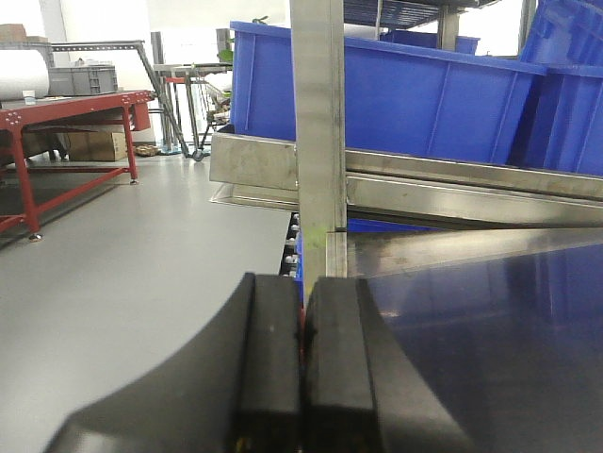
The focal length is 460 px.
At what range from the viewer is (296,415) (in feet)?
0.240

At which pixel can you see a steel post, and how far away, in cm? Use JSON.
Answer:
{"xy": [318, 123], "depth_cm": 57.3}

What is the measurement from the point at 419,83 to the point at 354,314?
65.4 centimetres

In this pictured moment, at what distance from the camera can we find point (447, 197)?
1.924 ft

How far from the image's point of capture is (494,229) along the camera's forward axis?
58.0 cm

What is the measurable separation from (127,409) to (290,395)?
1.01 inches

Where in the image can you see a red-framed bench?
(57, 113)

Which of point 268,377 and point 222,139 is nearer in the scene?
point 268,377

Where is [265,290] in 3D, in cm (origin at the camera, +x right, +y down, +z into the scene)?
(-0.6, 1.9, 10.7)

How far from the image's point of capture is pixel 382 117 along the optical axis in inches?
27.82

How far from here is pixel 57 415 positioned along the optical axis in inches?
66.32

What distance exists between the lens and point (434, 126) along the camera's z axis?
705mm

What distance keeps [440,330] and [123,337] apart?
1.896 metres

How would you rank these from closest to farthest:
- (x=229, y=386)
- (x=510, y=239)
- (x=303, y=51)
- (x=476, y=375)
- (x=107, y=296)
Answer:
(x=229, y=386), (x=476, y=375), (x=303, y=51), (x=510, y=239), (x=107, y=296)

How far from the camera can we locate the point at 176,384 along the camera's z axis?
7.1cm

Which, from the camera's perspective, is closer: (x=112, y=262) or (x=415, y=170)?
(x=415, y=170)

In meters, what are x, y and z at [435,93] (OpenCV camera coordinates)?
(0.216, -0.166, 0.695)

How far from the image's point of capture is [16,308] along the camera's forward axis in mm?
2365

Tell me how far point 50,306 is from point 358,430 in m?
2.615
